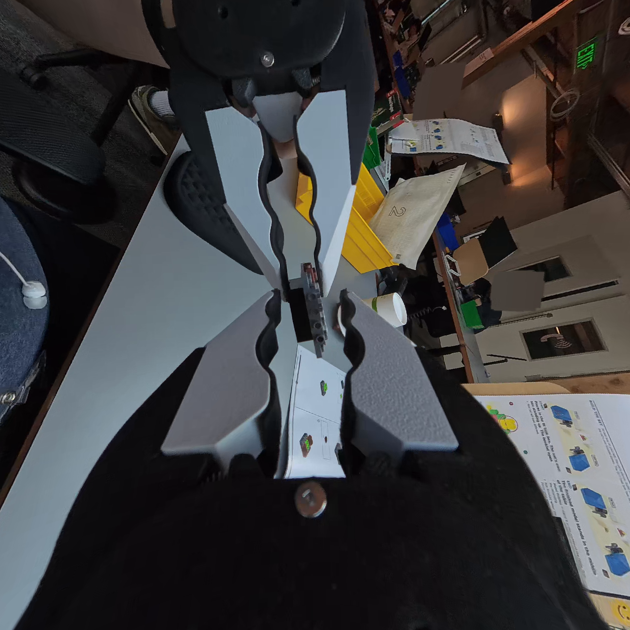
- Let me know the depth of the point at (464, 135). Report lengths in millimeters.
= 1054
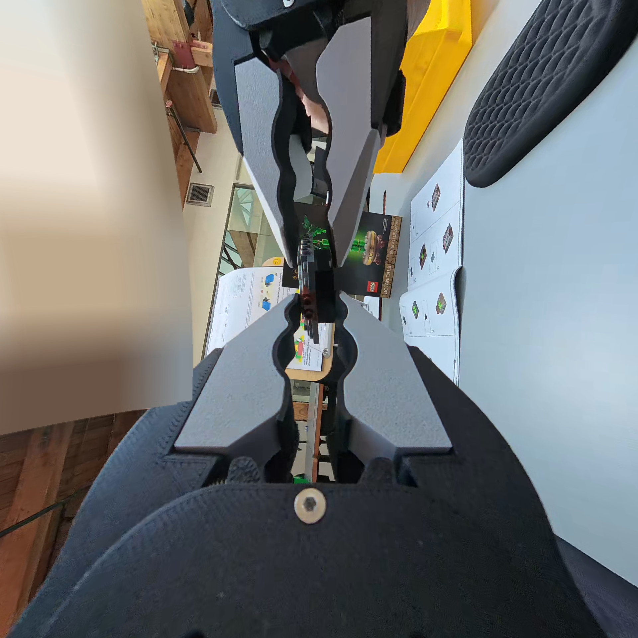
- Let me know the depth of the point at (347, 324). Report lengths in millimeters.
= 107
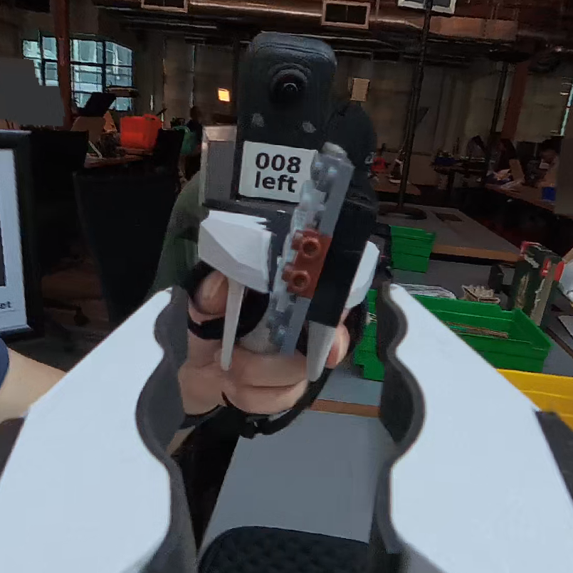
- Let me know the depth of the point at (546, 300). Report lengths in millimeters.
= 1204
